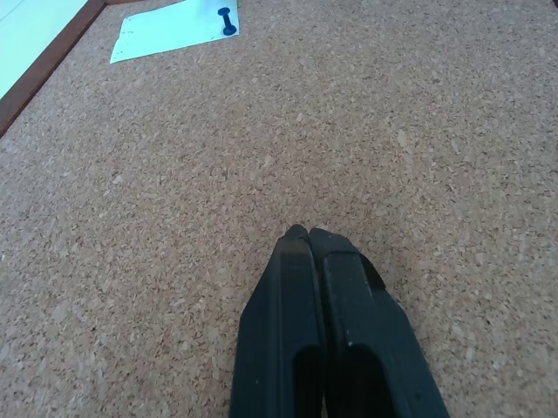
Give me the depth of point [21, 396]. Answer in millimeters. I'd say 94 mm.
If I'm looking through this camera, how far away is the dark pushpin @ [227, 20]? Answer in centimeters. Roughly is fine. Somewhere near 18 cm.
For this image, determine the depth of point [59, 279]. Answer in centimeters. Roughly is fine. 11 cm.
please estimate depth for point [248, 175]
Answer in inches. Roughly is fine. Point [248, 175] sits about 5 in away.
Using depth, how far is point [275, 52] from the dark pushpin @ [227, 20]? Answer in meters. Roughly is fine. Somewhere around 0.04 m.
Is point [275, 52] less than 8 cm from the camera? no
